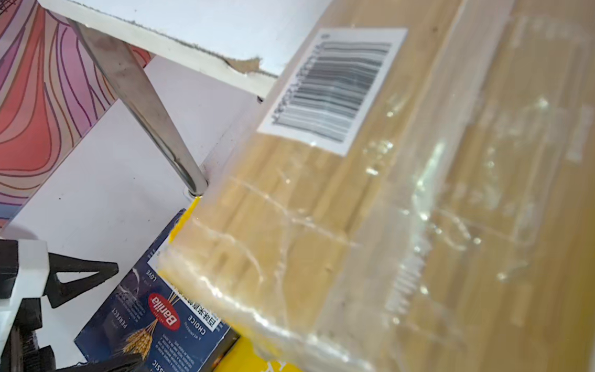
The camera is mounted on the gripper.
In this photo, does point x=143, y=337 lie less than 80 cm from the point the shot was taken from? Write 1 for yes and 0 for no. 1
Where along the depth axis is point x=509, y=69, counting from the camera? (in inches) It's about 3.5 in away.
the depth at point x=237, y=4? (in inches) Roughly 6.2 in.
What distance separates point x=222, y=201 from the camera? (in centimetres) About 8.9 cm.
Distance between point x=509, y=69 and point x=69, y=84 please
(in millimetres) About 700 mm, straight-line.
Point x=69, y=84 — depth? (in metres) I'd estimate 0.587 m.
